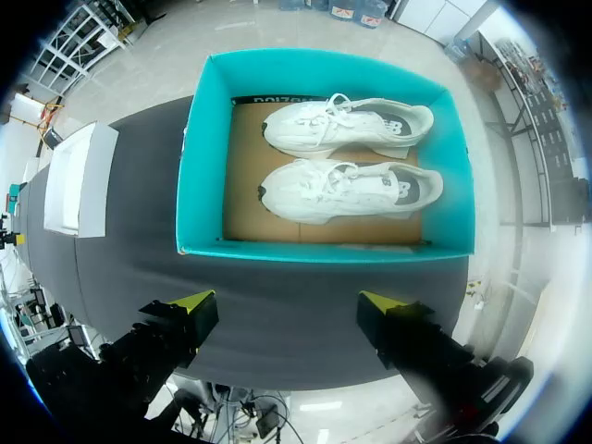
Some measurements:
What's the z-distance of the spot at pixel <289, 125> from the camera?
I'd say 27.7 centimetres.
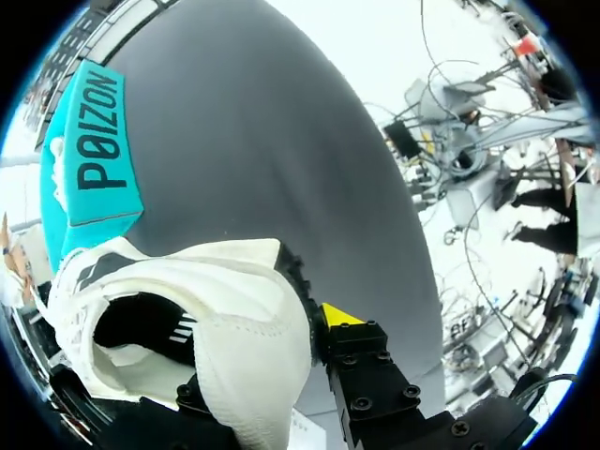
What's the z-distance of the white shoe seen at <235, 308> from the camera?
I'd say 6.5 centimetres.
